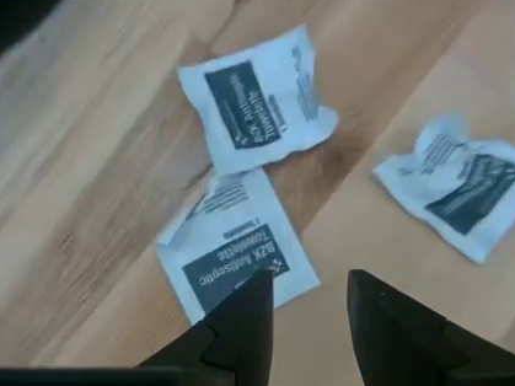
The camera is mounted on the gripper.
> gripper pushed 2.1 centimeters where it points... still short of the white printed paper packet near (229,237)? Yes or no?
yes
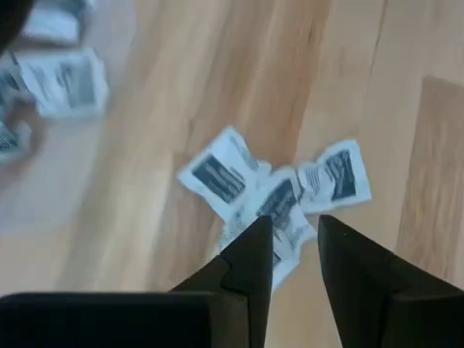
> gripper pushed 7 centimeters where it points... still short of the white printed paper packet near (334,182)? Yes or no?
yes
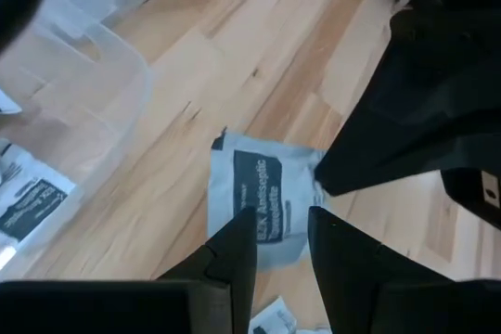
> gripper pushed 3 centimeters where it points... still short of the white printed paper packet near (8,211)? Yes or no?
yes
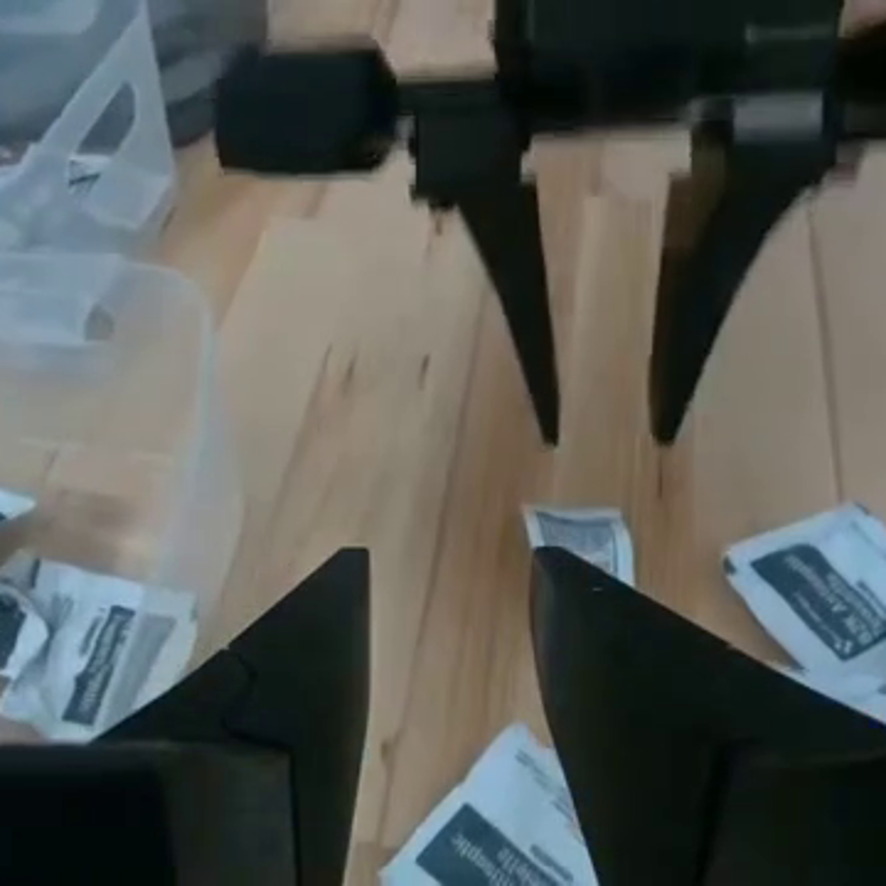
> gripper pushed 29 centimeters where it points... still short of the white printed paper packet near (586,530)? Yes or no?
no
